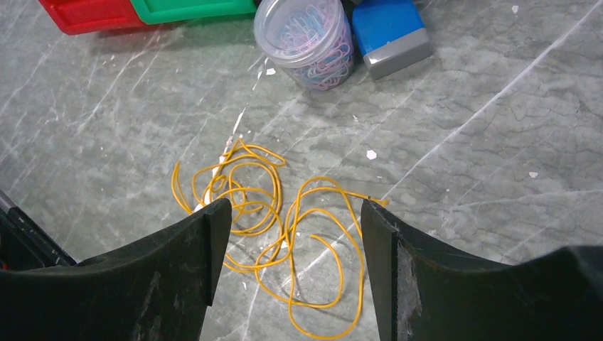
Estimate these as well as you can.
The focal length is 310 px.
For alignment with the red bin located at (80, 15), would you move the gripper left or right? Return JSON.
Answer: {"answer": "left"}
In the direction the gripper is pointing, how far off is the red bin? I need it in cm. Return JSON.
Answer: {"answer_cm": 23.3}
